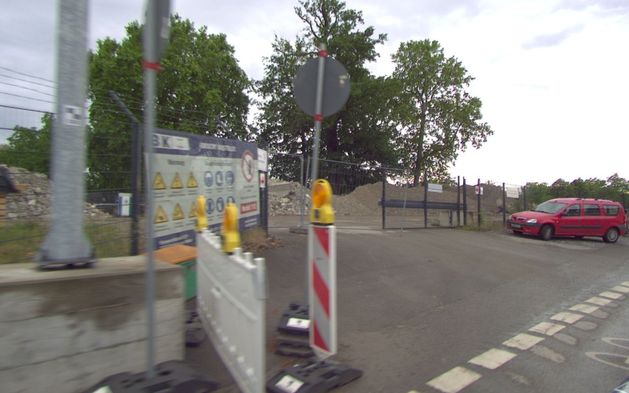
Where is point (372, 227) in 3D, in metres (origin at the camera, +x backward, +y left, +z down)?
(-12.99, -1.96, 1.00)

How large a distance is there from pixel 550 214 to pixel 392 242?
26.5ft

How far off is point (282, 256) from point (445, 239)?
6.23 m

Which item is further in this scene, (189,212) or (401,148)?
(401,148)

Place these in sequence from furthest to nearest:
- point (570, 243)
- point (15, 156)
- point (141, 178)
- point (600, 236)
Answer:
point (15, 156) > point (600, 236) > point (570, 243) > point (141, 178)

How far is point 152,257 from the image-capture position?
458cm

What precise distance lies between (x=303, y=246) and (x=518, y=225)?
10639mm

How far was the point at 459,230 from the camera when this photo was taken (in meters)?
14.6

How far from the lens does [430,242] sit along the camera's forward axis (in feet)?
35.6

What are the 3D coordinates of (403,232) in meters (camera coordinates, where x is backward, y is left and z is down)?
(-12.36, -2.86, 1.10)

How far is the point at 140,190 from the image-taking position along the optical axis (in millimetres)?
5030

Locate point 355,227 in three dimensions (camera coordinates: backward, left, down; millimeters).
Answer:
(-12503, -1333, 972)

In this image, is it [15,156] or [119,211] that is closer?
[119,211]

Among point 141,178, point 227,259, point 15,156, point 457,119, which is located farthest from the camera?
point 15,156

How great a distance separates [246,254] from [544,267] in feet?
22.2

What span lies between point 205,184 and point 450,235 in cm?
902

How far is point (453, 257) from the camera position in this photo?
9097 mm

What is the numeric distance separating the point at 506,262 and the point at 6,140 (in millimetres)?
74878

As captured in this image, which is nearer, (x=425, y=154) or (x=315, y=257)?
(x=315, y=257)

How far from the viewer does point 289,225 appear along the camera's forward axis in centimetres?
1194

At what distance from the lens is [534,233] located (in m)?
15.9

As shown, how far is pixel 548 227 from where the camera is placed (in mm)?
14377

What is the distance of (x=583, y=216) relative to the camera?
14650 mm
